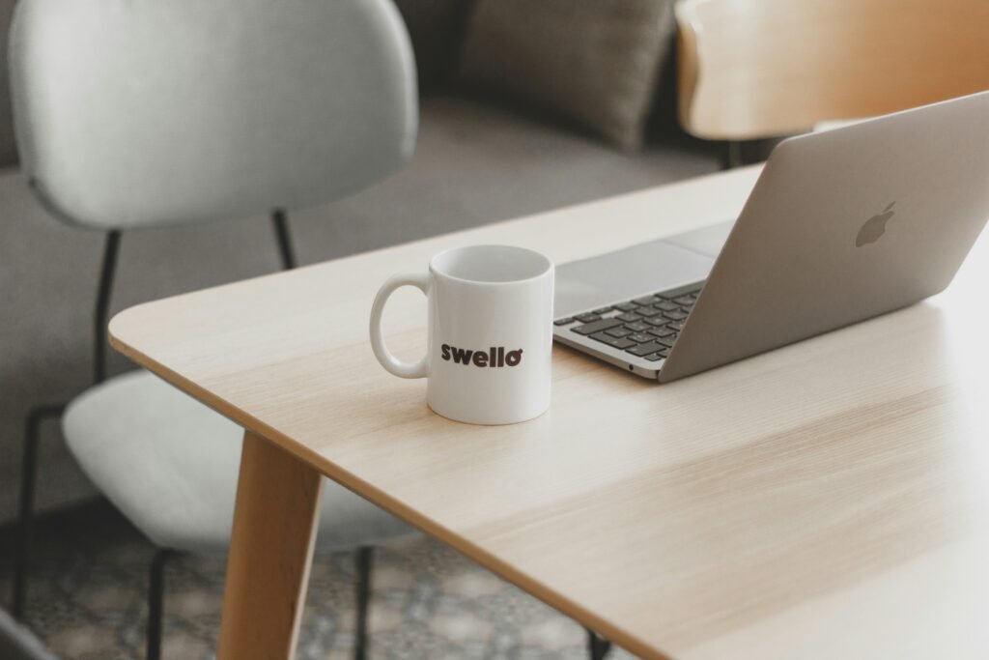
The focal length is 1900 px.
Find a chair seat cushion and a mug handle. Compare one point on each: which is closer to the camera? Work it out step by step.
Chair seat cushion: pixel (187, 469), depth: about 177.9 cm
Mug handle: pixel (380, 336), depth: about 132.1 cm
Depths: 132.1 < 177.9
Closer to the camera: mug handle
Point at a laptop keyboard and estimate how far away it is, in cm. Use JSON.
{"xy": [637, 322], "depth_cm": 142.7}
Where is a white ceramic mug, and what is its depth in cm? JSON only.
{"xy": [482, 332], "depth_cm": 126.6}
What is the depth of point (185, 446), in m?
1.819
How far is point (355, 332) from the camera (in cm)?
143.8
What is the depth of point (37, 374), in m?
2.364
